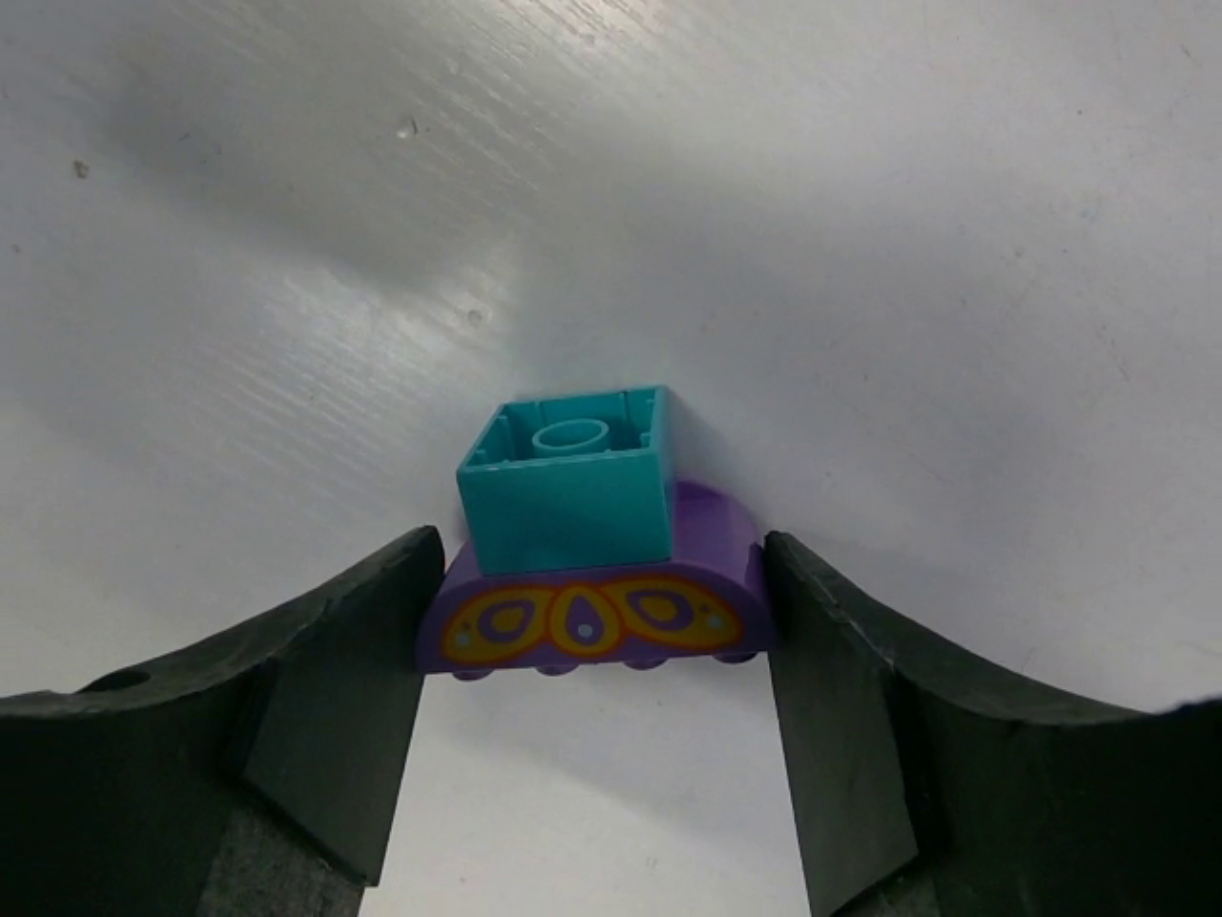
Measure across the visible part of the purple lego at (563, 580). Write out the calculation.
Actual size ~ 5.2 cm
Edge pixels: (441, 589), (761, 568)
Size in pixels = sqrt((761 - 441)**2 + (589 - 568)**2) = 321 px
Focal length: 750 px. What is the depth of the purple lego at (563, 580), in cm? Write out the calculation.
Distance = focal length * actual size / size in pixels = 750 * 5.2 / 321 = 12.1 cm
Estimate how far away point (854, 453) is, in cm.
14.1
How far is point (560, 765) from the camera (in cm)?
17.8
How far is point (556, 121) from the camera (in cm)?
12.3
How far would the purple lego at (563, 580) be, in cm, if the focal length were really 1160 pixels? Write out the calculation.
Distance = focal length * actual size / size in pixels = 1160 * 5.2 / 321 = 18.8 cm
